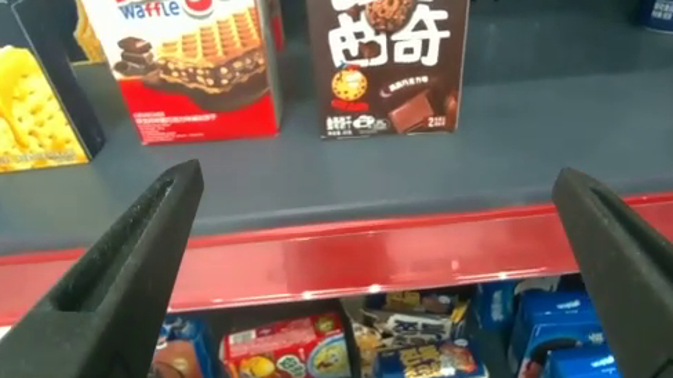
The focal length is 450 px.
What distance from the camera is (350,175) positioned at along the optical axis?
10.84 inches

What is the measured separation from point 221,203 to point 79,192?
0.328 feet

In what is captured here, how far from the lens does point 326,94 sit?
28.7 cm

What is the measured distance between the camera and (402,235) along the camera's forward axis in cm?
24.6

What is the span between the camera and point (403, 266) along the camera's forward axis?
0.252m

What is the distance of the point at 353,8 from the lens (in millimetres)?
254

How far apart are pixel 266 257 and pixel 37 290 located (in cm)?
13.1

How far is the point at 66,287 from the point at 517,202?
228mm

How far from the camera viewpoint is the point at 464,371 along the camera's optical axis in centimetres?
43.9

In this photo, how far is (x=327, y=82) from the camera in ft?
0.923

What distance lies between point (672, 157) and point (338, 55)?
0.209 metres

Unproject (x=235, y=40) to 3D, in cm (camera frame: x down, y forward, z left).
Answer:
(-8.8, 27.3, 6.0)

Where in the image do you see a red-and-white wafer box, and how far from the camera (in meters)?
(184,35), 0.271 meters

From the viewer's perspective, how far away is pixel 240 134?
31.4 cm

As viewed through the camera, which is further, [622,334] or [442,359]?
[442,359]

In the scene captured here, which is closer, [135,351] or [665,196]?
[135,351]

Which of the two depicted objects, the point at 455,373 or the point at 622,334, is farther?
the point at 455,373

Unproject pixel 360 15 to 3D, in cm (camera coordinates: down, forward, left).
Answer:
(-9.6, 25.7, -1.4)

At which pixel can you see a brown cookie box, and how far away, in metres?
(392, 36), 0.264 metres
